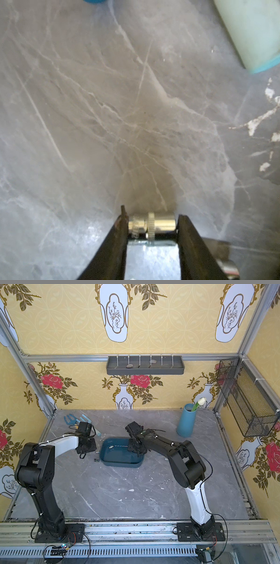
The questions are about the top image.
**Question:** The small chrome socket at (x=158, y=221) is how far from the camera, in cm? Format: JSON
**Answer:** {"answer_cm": 9.2}

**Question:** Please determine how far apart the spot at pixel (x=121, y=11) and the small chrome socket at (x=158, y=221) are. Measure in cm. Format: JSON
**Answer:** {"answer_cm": 12.2}

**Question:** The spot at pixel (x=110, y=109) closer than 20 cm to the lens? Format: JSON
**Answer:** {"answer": true}

